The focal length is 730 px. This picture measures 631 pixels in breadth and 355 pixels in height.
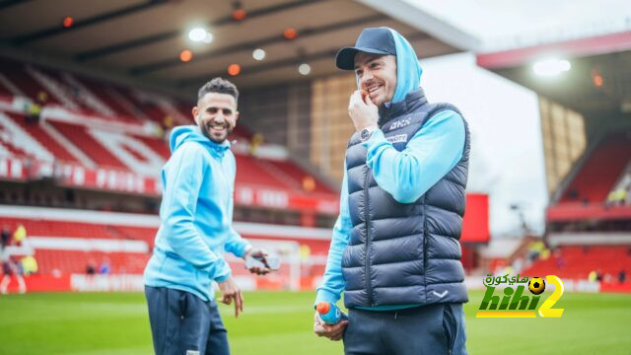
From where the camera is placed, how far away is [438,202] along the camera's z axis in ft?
8.95

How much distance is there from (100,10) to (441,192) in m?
27.7

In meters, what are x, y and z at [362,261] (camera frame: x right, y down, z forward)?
(0.18, 0.33, 2.82)

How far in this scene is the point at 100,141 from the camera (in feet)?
110

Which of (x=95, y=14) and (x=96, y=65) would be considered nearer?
(x=95, y=14)

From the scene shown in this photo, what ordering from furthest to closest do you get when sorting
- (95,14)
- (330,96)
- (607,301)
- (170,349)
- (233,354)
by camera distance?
(330,96)
(95,14)
(607,301)
(233,354)
(170,349)

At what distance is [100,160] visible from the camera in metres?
32.1

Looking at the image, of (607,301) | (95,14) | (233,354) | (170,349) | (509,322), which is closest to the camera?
(170,349)

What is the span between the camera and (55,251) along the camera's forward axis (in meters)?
27.0

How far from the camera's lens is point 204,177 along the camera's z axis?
3973 mm

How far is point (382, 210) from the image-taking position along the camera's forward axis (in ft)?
9.08

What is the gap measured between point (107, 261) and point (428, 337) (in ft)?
87.4

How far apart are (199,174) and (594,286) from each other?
98.0 feet

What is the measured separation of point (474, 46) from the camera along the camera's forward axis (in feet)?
105

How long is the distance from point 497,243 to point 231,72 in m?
26.2

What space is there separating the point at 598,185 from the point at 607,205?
4000 millimetres

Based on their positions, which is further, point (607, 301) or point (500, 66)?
point (500, 66)

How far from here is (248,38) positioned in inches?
1254

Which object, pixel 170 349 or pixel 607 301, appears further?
pixel 607 301

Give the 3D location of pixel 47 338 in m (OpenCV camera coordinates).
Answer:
(-3.65, 2.20, 9.95)

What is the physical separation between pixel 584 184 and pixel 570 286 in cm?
1157

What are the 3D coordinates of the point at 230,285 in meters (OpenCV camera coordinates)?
(-0.44, 0.56, 3.77)

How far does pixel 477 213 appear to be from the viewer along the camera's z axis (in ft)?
91.7
